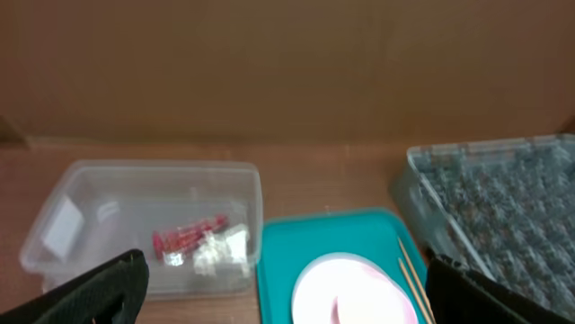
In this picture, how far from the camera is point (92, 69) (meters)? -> 0.543 m from the camera.
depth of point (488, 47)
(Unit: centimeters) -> It's 62.2 cm away.
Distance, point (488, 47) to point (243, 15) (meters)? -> Roughly 0.521 m.
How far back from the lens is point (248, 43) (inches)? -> Around 21.5 in.
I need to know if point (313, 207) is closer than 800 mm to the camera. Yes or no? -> yes
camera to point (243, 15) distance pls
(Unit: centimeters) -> Looks like 50.9 cm.
